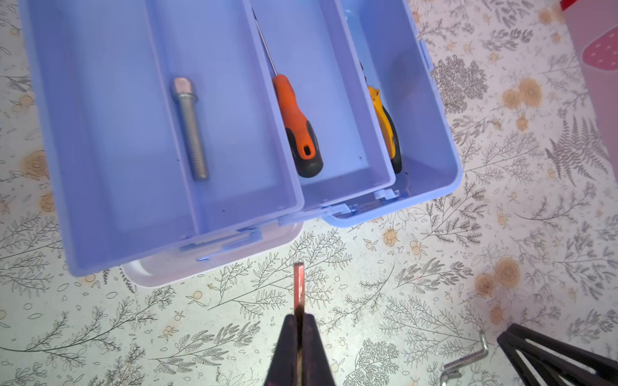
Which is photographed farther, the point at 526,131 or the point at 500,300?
the point at 526,131

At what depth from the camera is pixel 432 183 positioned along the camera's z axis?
233mm

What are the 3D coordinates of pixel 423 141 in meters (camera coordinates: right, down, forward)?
(0.140, -0.064, 0.243)

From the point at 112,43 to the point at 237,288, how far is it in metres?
0.217

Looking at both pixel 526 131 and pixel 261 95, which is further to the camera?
pixel 526 131

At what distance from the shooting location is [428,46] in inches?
12.45

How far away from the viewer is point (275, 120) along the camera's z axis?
13.2 centimetres

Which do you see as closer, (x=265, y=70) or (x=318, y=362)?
(x=318, y=362)

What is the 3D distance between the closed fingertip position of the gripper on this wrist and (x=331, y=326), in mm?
179

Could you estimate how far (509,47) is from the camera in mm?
339

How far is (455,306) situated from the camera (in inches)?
10.76

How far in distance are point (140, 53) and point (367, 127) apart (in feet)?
0.563

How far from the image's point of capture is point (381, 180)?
181 millimetres

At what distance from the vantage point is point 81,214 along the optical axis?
119 millimetres

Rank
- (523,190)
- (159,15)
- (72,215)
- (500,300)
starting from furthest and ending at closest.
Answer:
(523,190)
(500,300)
(159,15)
(72,215)

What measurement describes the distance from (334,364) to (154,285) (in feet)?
0.665

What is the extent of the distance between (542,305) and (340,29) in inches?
16.28

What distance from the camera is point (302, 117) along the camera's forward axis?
6.72 inches

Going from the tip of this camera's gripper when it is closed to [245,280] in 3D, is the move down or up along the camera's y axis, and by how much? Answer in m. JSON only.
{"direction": "down", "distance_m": 0.031}

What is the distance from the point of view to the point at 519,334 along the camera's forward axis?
23.4 centimetres

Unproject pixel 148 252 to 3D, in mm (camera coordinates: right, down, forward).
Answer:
(-80, 25, 113)

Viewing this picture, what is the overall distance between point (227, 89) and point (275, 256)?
6.56 inches

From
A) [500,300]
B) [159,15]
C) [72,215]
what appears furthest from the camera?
[500,300]

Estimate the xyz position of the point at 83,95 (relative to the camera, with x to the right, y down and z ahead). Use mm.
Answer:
(-135, -62, 134)

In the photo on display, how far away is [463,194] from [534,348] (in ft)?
0.548

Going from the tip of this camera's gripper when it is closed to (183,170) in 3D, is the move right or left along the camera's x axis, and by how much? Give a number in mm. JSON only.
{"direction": "left", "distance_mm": 66}

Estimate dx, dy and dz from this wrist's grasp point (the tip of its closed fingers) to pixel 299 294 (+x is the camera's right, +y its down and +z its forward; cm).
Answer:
(0.1, -0.9, 0.9)
